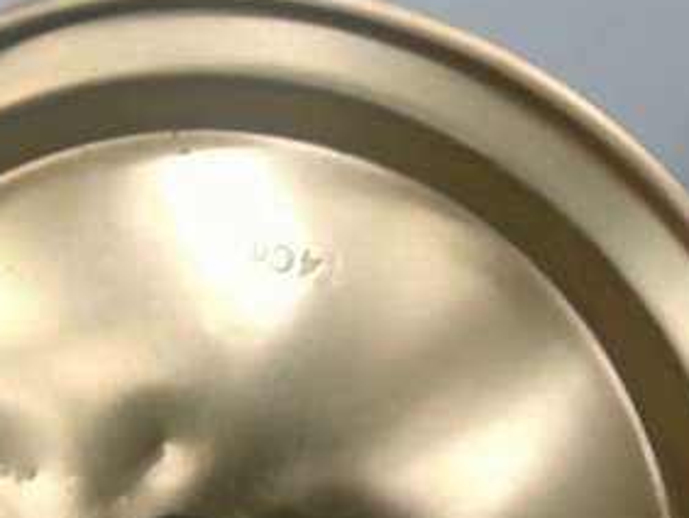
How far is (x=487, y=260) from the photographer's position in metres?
0.14

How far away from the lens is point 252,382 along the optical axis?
0.14 metres

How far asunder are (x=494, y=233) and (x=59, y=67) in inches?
2.62

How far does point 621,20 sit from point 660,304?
0.42m

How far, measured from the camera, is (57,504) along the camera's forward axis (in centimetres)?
13.5

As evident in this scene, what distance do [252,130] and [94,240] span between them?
0.094 ft

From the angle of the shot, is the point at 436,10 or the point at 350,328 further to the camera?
the point at 436,10

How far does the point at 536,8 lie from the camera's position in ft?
1.63

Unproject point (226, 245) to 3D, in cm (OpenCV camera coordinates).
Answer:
(-1.8, -0.2, 14.0)

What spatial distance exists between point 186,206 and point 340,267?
0.080ft

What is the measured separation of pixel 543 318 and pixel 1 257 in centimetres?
8.1

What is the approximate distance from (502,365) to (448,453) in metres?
0.01

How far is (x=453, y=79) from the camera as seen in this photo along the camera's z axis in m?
0.13

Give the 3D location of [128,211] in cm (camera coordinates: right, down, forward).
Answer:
(-3.2, -0.7, 14.0)

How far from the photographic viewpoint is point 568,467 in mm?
137

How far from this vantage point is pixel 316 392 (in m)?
0.14

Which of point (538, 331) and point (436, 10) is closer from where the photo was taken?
point (538, 331)

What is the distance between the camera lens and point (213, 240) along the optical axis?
140 mm

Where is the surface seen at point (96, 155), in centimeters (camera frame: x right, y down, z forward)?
(-3.7, -1.6, 14.2)

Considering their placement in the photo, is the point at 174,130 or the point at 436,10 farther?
the point at 436,10

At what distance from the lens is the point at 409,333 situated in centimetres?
13.9
